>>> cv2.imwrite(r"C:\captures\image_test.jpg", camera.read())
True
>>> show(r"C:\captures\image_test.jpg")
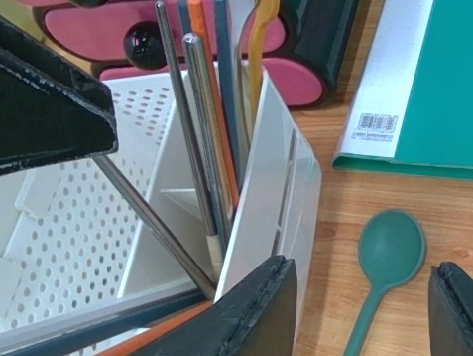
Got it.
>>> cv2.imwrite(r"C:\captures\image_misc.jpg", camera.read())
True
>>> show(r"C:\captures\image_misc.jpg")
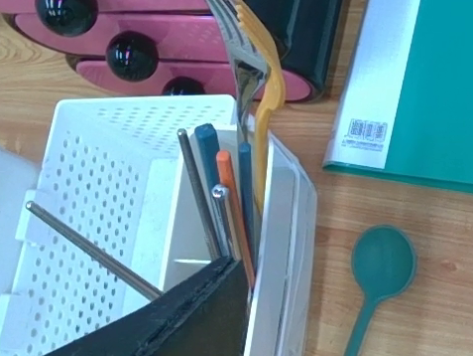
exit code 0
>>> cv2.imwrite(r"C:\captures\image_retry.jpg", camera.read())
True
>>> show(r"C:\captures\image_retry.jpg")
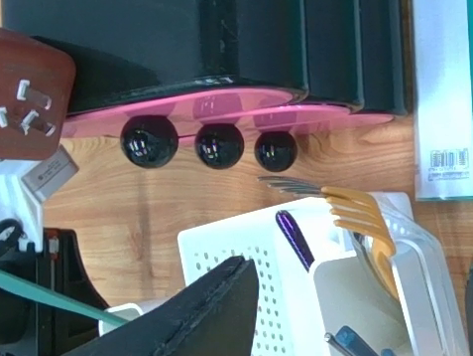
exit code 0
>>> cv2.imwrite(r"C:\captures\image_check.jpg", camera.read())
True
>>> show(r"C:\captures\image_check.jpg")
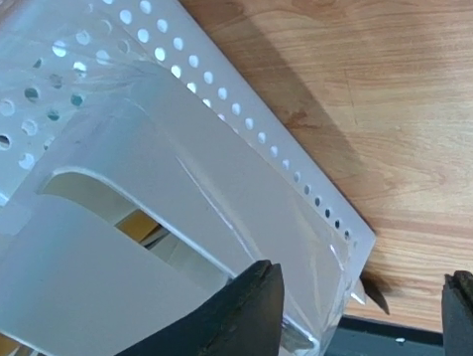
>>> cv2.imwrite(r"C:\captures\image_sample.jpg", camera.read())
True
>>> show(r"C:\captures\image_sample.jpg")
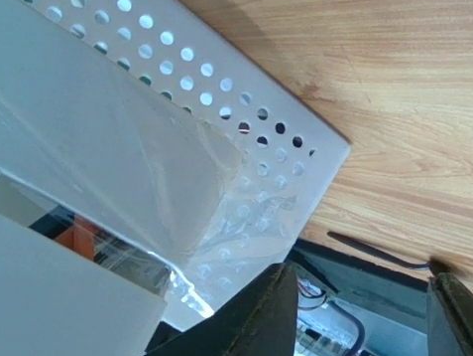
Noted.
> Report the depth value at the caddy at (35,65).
Depth: 206 mm.
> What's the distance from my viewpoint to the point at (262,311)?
Its depth is about 108 mm.
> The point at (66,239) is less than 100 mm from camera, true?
No
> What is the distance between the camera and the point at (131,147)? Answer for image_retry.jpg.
Estimated at 361 mm.
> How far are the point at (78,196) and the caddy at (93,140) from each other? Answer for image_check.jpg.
Just about 18 mm.
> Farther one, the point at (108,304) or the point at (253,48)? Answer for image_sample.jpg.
The point at (253,48) is deeper.
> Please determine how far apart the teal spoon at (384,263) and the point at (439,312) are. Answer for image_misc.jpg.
45 mm or so.
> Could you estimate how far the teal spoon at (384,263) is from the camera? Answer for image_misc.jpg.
Maybe 382 mm.
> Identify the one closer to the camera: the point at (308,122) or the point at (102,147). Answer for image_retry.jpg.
Going with the point at (308,122).
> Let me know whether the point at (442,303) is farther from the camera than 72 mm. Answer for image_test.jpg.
Yes
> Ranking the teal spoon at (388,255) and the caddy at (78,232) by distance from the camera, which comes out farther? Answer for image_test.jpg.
The caddy, it's more distant.
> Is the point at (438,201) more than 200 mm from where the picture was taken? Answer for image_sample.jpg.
Yes
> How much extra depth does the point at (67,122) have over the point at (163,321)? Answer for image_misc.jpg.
Close to 309 mm.
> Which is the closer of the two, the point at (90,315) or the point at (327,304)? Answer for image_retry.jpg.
Going with the point at (327,304).
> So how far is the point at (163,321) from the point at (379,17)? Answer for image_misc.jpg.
367 mm or so.
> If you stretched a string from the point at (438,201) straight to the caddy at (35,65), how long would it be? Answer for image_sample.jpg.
It's about 167 mm.
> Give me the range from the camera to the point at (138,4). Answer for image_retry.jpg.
Somewhere near 329 mm.
